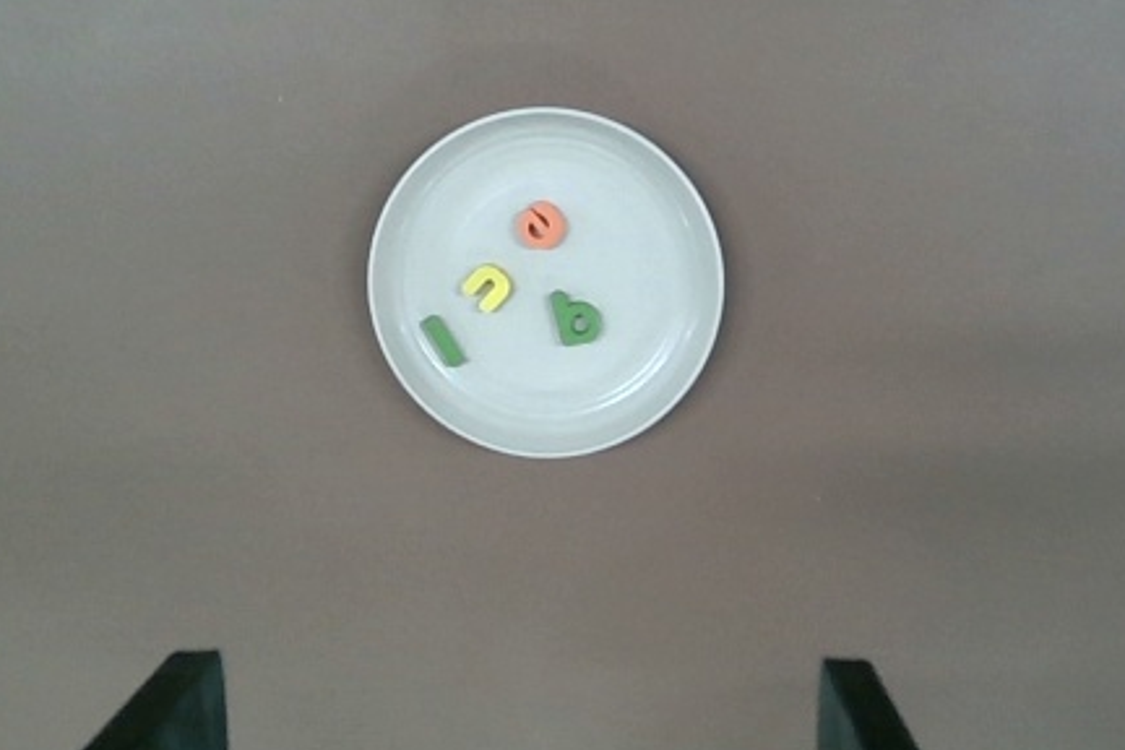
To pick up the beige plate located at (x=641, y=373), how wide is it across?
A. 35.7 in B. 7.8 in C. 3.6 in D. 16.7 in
B.
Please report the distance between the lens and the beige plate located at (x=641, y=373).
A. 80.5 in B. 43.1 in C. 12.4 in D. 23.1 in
D.
